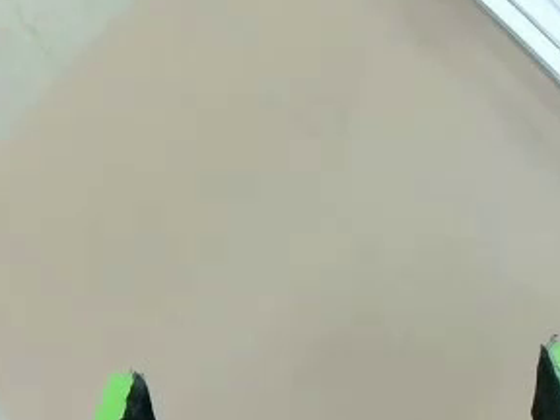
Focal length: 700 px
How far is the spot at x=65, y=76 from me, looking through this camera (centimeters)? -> about 56.5 centimeters
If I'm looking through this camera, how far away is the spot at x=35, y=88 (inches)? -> about 24.6 inches
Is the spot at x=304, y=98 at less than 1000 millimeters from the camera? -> yes
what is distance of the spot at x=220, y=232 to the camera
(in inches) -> about 20.5 inches
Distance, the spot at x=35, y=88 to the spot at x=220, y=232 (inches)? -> about 9.8 inches
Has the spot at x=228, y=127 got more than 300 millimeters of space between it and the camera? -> yes
